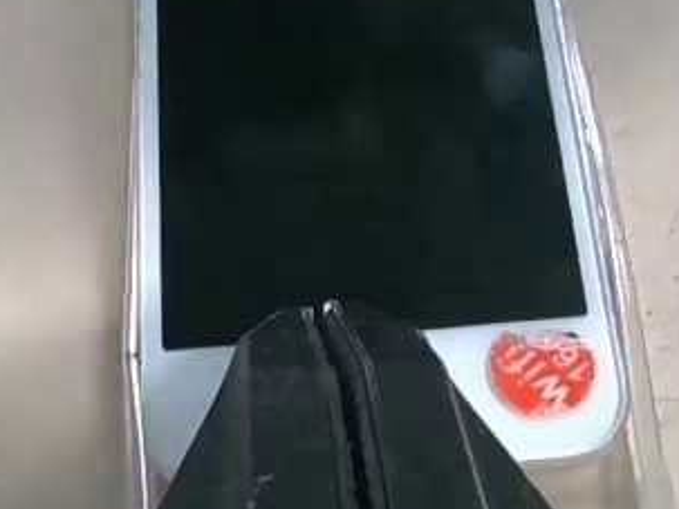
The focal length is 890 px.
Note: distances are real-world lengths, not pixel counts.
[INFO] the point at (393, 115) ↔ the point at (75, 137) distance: 5 centimeters.
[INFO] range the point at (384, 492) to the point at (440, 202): 6 centimeters.
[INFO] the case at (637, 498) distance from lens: 10 centimeters.
